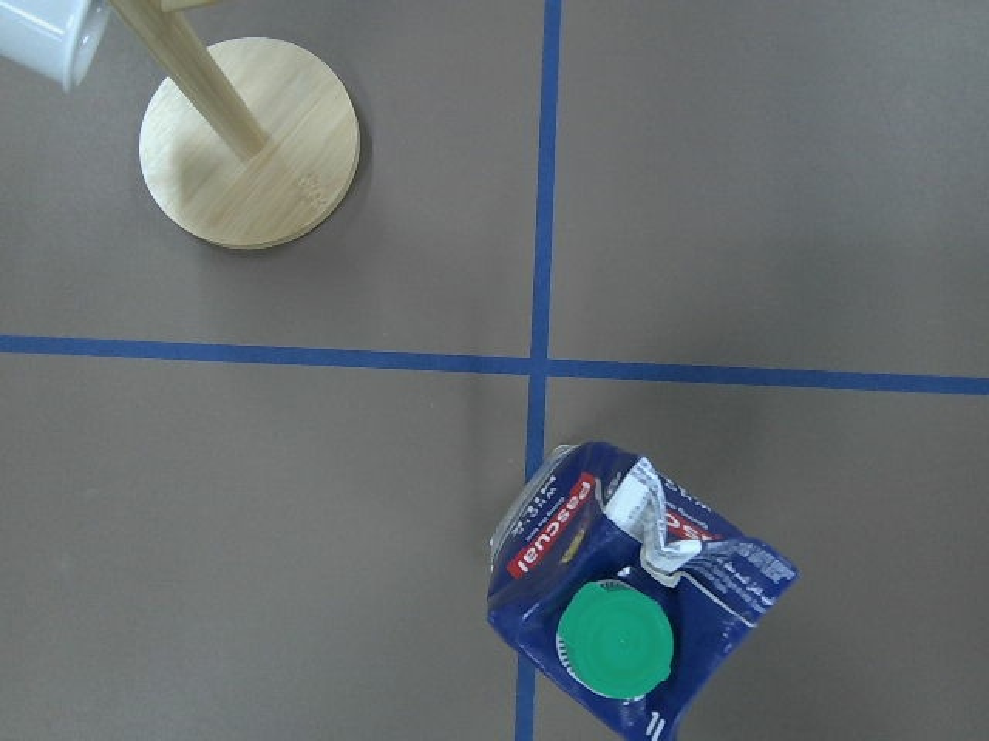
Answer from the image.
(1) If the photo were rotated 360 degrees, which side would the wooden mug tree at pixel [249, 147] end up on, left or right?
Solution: left
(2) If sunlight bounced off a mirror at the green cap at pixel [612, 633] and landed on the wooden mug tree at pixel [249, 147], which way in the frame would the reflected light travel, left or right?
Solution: left
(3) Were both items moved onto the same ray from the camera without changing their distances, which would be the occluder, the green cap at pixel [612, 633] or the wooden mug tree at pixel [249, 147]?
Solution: the green cap
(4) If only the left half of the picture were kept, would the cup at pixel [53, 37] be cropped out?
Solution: no
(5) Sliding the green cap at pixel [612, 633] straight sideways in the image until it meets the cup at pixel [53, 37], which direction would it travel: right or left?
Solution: left
